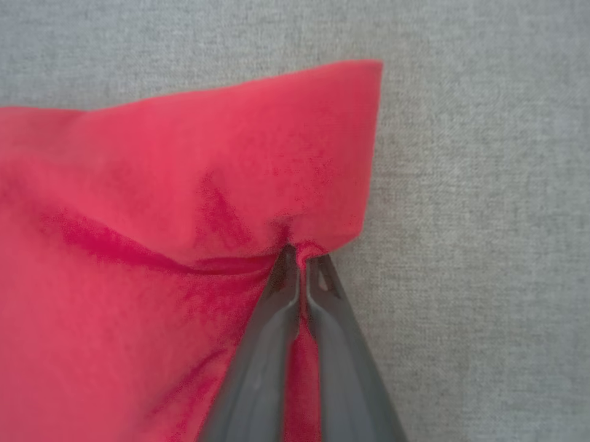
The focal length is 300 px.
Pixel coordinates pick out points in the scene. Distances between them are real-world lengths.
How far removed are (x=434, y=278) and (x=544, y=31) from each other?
3.66 inches

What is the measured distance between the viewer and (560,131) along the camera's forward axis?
95mm

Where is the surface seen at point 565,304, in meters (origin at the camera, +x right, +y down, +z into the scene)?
(0.089, 0.027, 0.090)

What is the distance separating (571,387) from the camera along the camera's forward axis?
8.8 cm

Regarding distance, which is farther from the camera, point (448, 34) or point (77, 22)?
point (77, 22)

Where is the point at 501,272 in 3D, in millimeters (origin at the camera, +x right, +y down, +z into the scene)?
(69, 17, 95)

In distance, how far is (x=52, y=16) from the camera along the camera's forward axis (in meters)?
0.139

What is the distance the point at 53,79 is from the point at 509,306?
0.199 m

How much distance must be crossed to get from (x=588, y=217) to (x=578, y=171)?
0.051 ft

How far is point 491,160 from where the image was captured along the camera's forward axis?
0.322ft

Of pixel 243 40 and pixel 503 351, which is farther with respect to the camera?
pixel 243 40

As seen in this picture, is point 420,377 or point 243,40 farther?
point 243,40

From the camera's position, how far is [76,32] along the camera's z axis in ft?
0.442

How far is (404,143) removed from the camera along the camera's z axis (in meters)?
0.104

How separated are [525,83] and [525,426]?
11.7 centimetres

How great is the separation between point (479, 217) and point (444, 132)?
3.1cm

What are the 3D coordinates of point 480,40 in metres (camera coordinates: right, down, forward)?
(0.064, -0.062, 0.103)

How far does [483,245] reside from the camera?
96mm

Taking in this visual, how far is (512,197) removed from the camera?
9.6cm

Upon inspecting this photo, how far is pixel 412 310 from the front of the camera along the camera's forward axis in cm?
9.9

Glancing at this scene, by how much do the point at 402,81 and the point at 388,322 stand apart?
8.4cm
